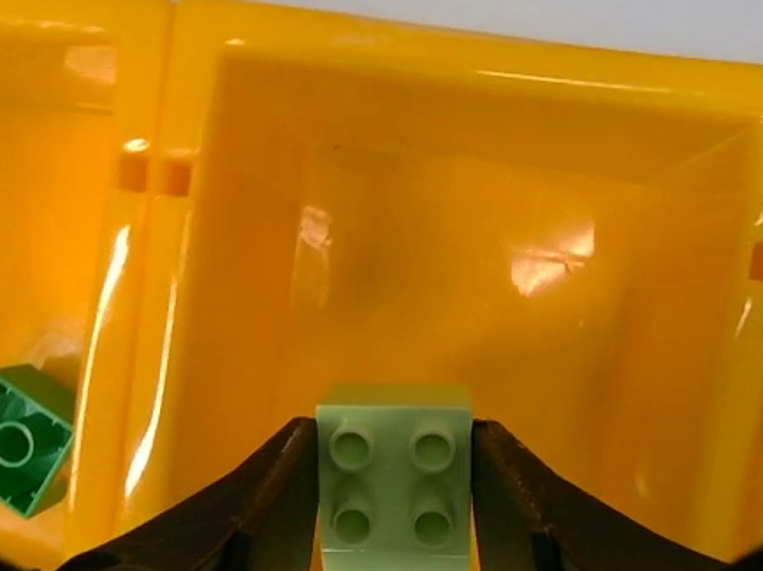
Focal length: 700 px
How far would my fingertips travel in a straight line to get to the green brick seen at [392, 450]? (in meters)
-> 0.010 m
